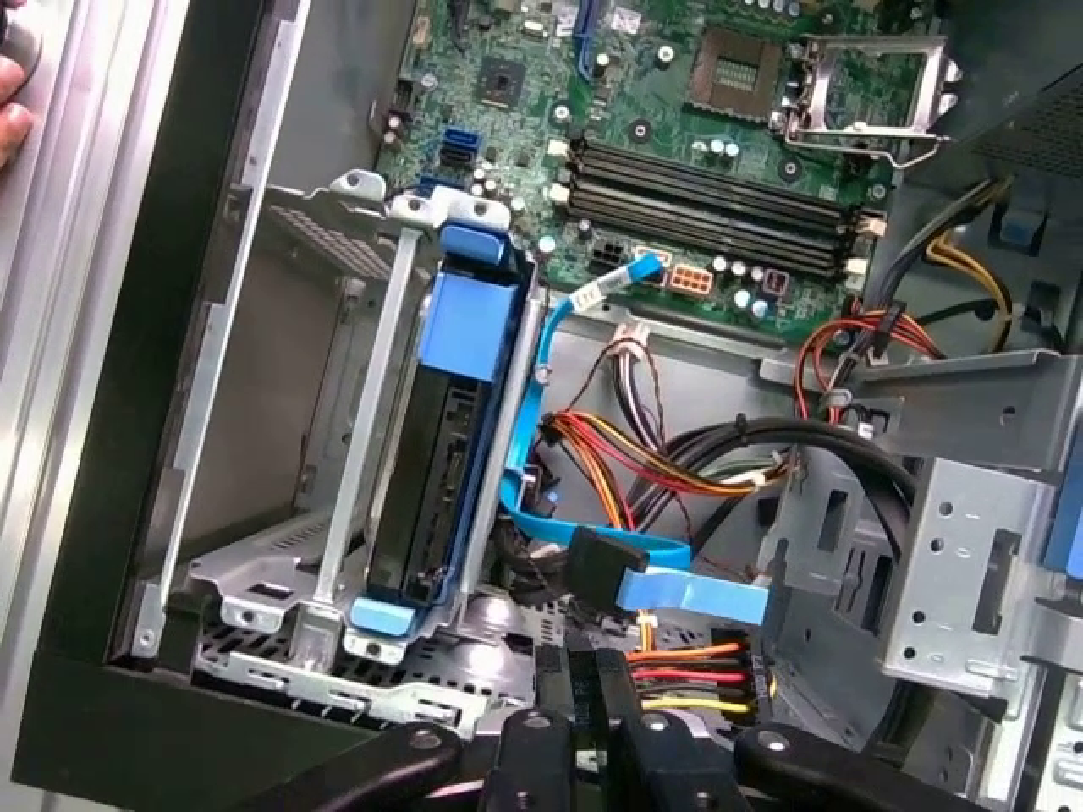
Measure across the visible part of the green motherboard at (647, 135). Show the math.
Real span ≈ 24.2 cm
Endpoints: (397, 92), (890, 178)
Apparent span = √((890 − 397)² + (178 − 92)²) = 500 px
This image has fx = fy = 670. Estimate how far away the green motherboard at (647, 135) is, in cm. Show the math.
Depth = focal length × real span ÷ apparent span = 670 × 24.2 ÷ 500 = 32.4 cm
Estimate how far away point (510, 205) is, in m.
0.324
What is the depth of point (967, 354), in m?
0.334
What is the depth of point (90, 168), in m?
0.342
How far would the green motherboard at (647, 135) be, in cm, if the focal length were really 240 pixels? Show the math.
Depth = focal length × real span ÷ apparent span = 240 × 24.2 ÷ 500 = 11.6 cm
